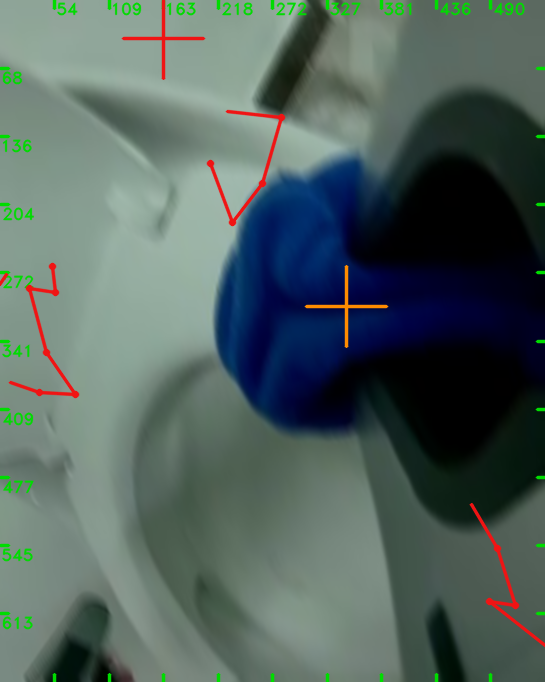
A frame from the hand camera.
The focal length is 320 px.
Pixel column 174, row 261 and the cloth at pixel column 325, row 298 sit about 10.3 centimetres from each other.
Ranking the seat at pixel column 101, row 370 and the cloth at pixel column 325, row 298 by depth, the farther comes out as the seat.
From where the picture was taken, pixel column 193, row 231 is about 16.0 centimetres away.
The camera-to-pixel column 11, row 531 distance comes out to 46.8 centimetres.
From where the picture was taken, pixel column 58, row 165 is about 14.0 centimetres away.
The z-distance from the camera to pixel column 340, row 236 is 10.0 centimetres.
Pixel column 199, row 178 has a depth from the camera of 15.2 centimetres.
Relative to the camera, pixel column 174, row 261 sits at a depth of 16.8 centimetres.
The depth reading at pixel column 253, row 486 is 31.5 centimetres.
